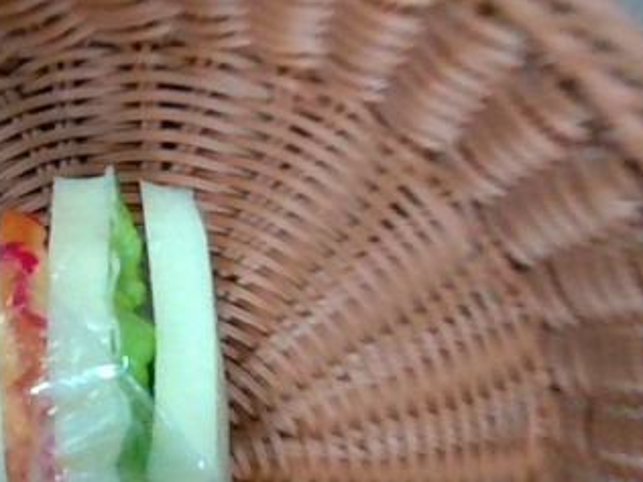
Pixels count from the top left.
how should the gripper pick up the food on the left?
gently, without squashing it

Compute the depth of the point at (57, 373) in camera coordinates.
151 mm.

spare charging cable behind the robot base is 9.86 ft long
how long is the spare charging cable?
9.86 ft

Need depth of the sandwich at pixel (86, 446) from the camera.
142 mm.

Which sits in front relative to the camera, the point at (420, 438) or the point at (98, 204)?
The point at (98, 204).

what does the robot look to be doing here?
It seems to be picking up or placing wrapped food in a wicker container.

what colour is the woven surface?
brown

What depth would a depth sensor at the camera report for the point at (114, 37)?
190 mm.

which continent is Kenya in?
Kenya is in Africa.

